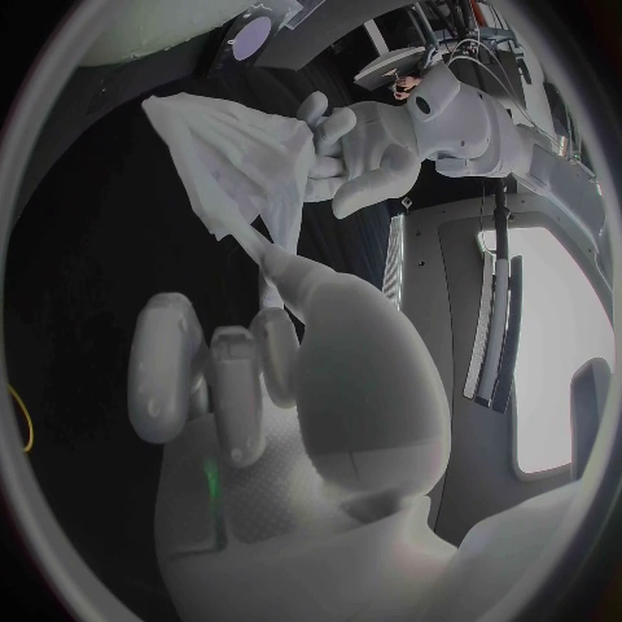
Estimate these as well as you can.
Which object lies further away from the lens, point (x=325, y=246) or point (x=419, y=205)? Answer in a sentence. The more distant is point (x=419, y=205).
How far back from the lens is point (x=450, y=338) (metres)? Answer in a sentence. It's about 1.17m away.
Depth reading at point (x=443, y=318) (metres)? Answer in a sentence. Point (x=443, y=318) sits about 1.29m away.
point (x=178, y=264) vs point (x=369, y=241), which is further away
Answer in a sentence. My answer is point (x=369, y=241).
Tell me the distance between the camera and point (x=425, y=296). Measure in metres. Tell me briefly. Maybe 1.53m.
